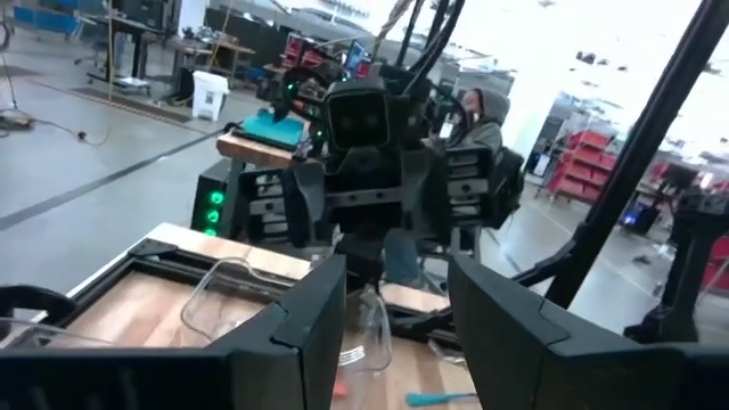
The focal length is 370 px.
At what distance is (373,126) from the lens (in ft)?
0.920

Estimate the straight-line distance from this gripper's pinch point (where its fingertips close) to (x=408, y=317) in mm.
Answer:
630

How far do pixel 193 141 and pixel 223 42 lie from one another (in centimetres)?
161.8

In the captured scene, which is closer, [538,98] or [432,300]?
[432,300]

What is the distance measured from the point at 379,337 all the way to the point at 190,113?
17.699 ft

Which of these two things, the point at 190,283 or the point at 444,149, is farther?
the point at 190,283

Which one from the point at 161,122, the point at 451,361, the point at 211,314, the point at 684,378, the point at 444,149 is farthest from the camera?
the point at 161,122

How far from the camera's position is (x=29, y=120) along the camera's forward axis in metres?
3.300

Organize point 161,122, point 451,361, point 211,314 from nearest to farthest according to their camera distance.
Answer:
1. point 211,314
2. point 451,361
3. point 161,122

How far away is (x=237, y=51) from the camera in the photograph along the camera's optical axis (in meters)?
5.041

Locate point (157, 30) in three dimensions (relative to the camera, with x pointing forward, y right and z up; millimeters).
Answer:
(4937, -2827, 2405)

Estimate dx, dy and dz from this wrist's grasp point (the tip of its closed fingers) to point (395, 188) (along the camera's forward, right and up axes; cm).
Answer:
(16.0, 1.1, 3.3)

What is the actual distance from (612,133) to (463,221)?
5675 mm

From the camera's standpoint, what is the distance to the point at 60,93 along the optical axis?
4.377 m

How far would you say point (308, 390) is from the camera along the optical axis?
6.3 centimetres

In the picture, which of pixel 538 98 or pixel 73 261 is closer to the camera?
pixel 73 261

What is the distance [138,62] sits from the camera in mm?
5019

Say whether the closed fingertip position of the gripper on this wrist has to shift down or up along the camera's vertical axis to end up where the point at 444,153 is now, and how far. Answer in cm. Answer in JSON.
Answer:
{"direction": "up", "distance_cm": 5.7}

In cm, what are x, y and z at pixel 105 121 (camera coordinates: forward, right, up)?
(400.1, -286.5, 95.0)

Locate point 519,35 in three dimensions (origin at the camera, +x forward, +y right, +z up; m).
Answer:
(4.682, 1.958, 2.202)

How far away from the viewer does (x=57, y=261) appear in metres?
1.850

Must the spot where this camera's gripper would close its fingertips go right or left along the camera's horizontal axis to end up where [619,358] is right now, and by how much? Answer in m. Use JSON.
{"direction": "right", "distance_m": 0.021}

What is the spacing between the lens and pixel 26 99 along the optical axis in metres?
3.824

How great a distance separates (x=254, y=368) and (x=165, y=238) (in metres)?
0.768

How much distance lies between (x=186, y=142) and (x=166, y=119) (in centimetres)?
86.3

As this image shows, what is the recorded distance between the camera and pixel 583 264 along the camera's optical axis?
617mm

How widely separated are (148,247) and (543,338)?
2.410ft
